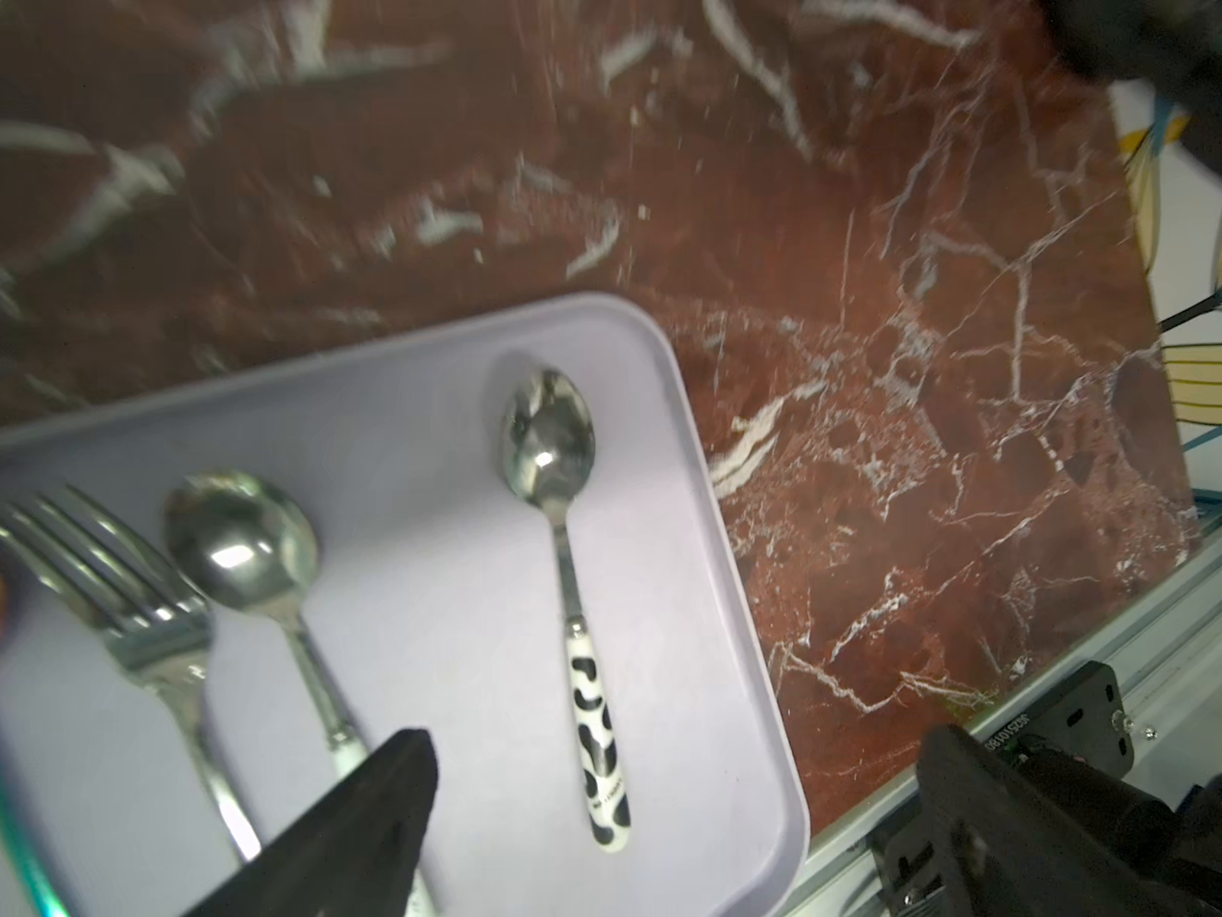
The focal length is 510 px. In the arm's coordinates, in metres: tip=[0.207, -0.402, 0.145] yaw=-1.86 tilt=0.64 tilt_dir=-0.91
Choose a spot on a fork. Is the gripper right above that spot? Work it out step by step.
Fork: at (150, 619)
Where the gripper would land: (555, 599)
Gap right in the image ≈ -0.129 m
Gap up in the image ≈ 0.005 m (measured in the arm's xy plane; from this camera angle, the point appears below the landing spot)
Image right, in the arm's axes = (cos(yaw), sin(yaw)) = (cos(-1.86), sin(-1.86)) = (-0.285, -0.958)
Image up, in the arm's axes = (-sin(yaw), cos(yaw)) = (0.958, -0.285)
Move = gap right × image right + gap up × image up = -0.129 × (-0.285, -0.958) + 0.005 × (0.958, -0.285) = (0.042, 0.122) m
Target = tip + move = (0.207, -0.402) + (0.042, 0.122) = (0.249, -0.280) m
Distance to move = √(0.042² + 0.122²) = 0.129 m
Lined up (within 0.02 m)? 0.129 ≥ 0.02, so no
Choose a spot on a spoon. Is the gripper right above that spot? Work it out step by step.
Spoon: at (547, 444)
Where the gripper would land: (555, 599)
Gap right in the image ≈ -0.006 m
Gap up in the image ≈ 0.060 m
Image right, in the arm's axes = (cos(yaw), sin(yaw)) = (cos(-1.86), sin(-1.86)) = (-0.285, -0.958)
Image up, in the arm's axes = (-sin(yaw), cos(yaw)) = (0.958, -0.285)
Move = gap right × image right + gap up × image up = -0.006 × (-0.285, -0.958) + 0.060 × (0.958, -0.285) = (0.059, -0.011) m
Target = tip + move = (0.207, -0.402) + (0.059, -0.011) = (0.266, -0.413) m
Distance to move = √(0.059² + (-0.011)²) = 0.060 m
Lined up (within 0.02 m)? 0.060 ≥ 0.02, so no
